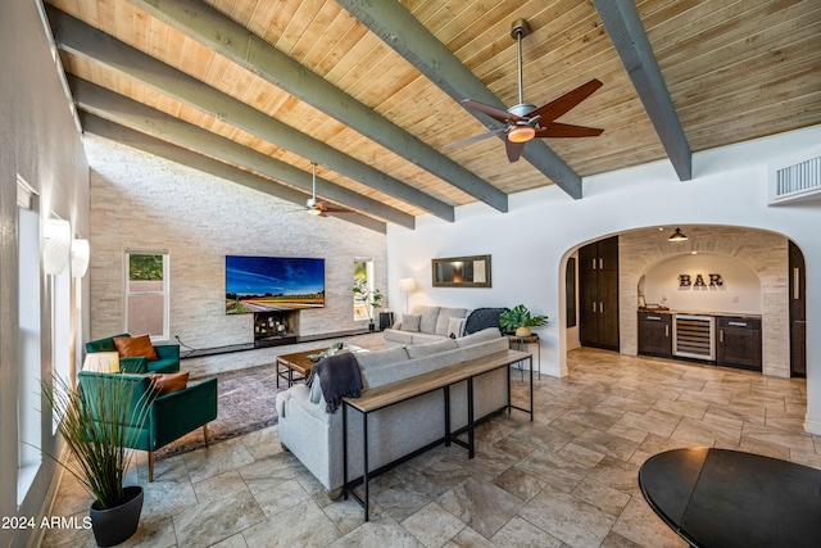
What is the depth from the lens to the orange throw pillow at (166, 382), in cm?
285.0
